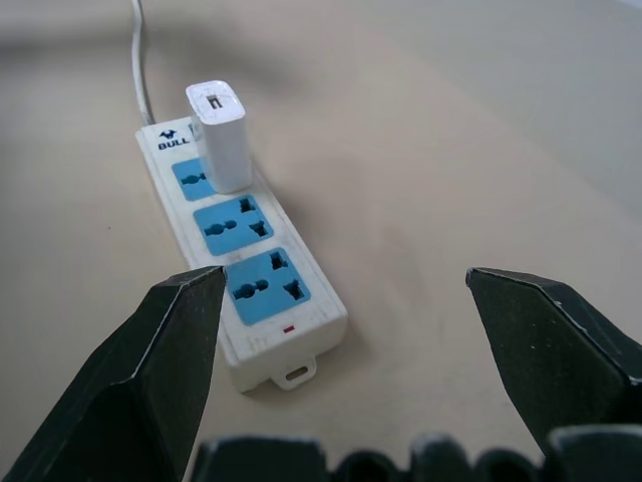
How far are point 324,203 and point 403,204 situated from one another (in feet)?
0.178

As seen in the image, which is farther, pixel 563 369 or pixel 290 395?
pixel 290 395

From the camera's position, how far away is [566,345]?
0.067 metres

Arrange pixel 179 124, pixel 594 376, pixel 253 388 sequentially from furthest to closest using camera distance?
1. pixel 179 124
2. pixel 253 388
3. pixel 594 376

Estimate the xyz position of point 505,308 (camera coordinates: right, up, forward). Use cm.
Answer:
(4.2, -1.5, 8.7)

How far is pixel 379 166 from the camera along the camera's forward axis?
0.294 meters

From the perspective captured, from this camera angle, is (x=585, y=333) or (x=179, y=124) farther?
(x=179, y=124)

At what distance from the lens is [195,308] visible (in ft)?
0.266

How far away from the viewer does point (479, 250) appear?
24.9 cm

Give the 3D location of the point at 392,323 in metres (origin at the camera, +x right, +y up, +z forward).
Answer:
(0.041, -0.044, 0.211)

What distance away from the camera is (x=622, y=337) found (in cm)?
6.3

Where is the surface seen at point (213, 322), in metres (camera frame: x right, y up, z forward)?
(-0.025, -0.020, 0.096)

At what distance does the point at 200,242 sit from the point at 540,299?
0.158m

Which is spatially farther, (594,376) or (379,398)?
(379,398)

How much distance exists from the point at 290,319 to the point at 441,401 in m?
0.083

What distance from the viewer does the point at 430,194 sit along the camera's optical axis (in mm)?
279

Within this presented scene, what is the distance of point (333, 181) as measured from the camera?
279 millimetres

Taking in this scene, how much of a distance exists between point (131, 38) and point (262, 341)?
1.189ft

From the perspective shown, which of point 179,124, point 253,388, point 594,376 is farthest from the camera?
point 179,124

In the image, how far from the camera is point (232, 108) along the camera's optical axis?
0.204 metres

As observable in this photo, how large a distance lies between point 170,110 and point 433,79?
0.246 metres

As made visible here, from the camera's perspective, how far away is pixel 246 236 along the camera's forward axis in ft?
0.658

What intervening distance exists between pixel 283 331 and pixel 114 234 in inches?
5.21
